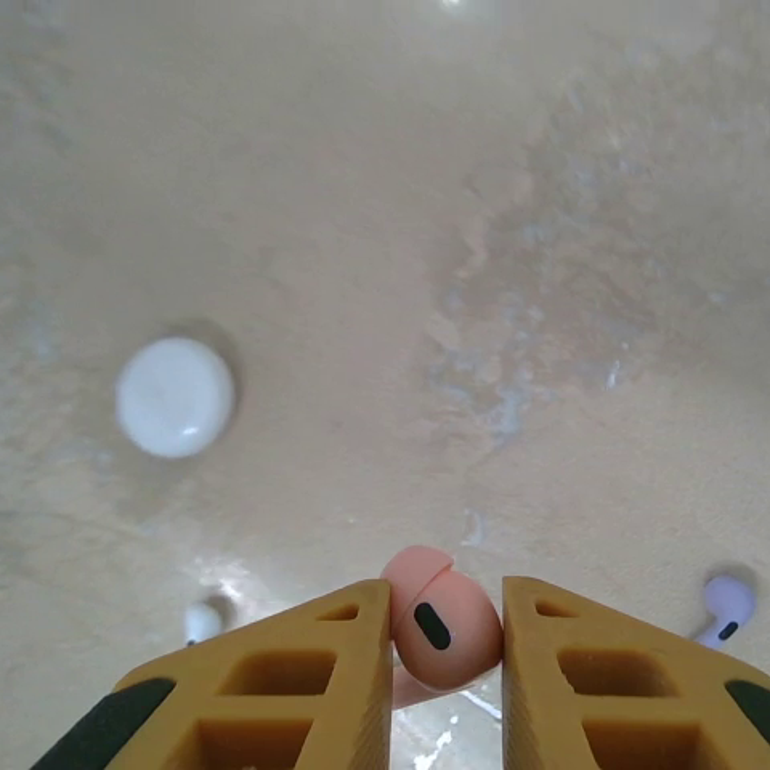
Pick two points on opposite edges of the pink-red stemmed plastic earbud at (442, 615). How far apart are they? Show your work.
Real span ≈ 1.9 cm
Edges: (437, 550), (449, 692)
Apparent span = √((449 − 437)² + (692 − 550)²) = 143 px
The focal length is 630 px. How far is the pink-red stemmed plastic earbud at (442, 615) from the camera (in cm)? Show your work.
Distance = focal length × real span ÷ apparent span = 630 × 1.9 ÷ 143 = 8.4 cm
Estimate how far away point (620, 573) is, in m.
0.226
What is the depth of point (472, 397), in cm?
24.6
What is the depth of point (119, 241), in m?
0.292
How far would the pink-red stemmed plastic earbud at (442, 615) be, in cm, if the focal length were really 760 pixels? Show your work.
Distance = focal length × real span ÷ apparent span = 760 × 1.9 ÷ 143 = 10.1 cm
